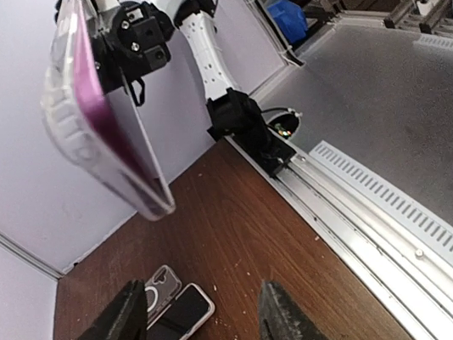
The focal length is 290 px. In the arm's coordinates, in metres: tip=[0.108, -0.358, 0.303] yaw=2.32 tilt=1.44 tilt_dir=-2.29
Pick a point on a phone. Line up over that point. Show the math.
Phone: pixel (95, 103)
Going straight down, the gripper lands: below the image
Error right in the image ≈ 0.017 m
Error up in the image ≈ 0.020 m
Image right, in the arm's axes = (cos(yaw), sin(yaw)) = (cos(2.32), sin(2.32)) = (-0.681, 0.732)
Image up, in the arm's axes = (-sin(yaw), cos(yaw)) = (-0.732, -0.681)
Move = error right * image right + error up * image up = 0.017 * (-0.681, 0.732) + 0.020 * (-0.732, -0.681) = (-0.026, -0.001) m
New position = tip + move = (0.108, -0.358) + (-0.026, -0.001) = (0.082, -0.359) m
Distance to move = sqrt((-0.026)^2 + (-0.001)^2) = 0.026 m
Lined up before moving (within 0.02 m)? 0.026 >= 0.02, so no
